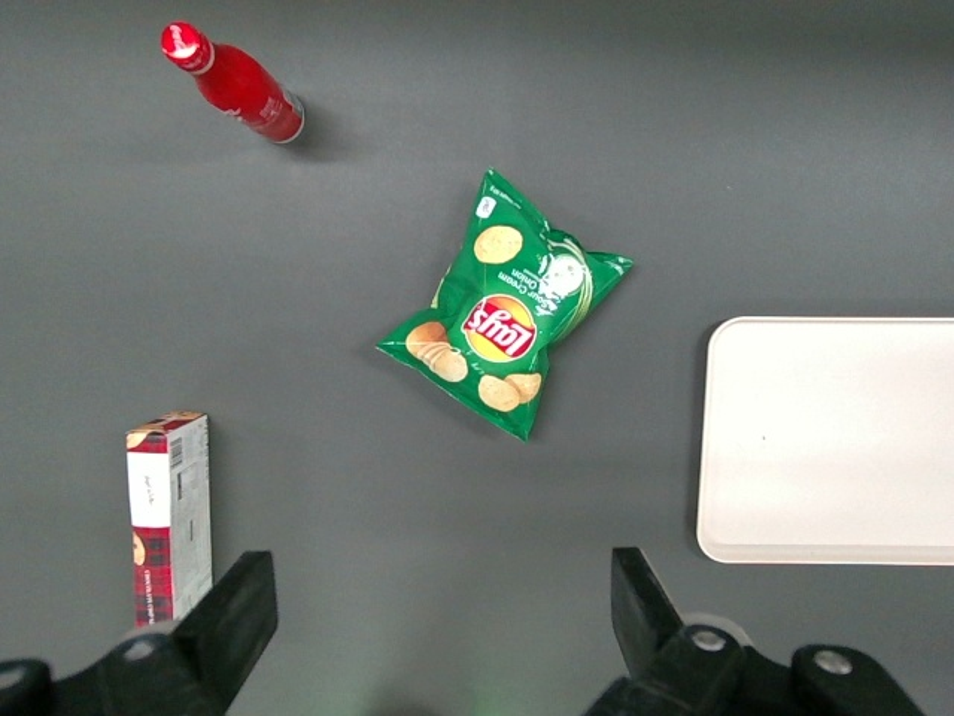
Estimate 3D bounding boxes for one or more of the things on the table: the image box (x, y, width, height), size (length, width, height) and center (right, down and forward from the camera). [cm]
- red bottle: [161, 22, 143, 121], [5.2, 4.6, 16.9], [-19.4, -22.4, 49.7] cm
- green chip bag: [377, 169, 255, 271], [19.8, 15.9, 7.8], [2.7, -4.9, 55.8] cm

